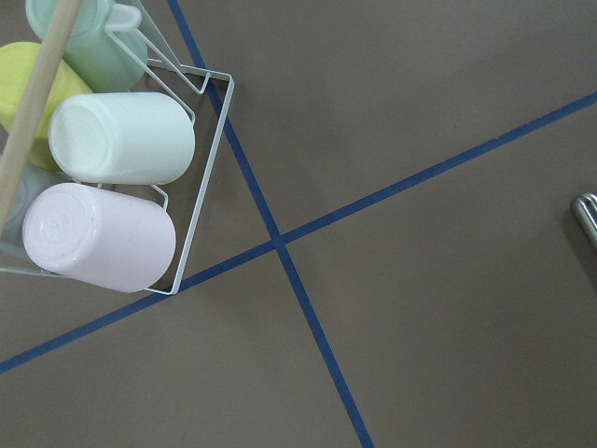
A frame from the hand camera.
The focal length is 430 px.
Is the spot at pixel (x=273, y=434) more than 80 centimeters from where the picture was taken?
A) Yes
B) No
B)
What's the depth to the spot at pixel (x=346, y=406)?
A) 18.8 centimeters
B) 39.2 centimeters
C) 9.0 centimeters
B)
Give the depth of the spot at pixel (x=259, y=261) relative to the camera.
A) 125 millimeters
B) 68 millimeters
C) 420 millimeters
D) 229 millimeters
C)
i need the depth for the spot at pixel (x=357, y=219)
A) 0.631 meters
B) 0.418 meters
B)
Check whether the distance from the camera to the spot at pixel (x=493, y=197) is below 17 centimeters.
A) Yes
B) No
B)
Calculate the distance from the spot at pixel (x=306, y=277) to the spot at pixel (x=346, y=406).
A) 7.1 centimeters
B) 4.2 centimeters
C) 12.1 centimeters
C)
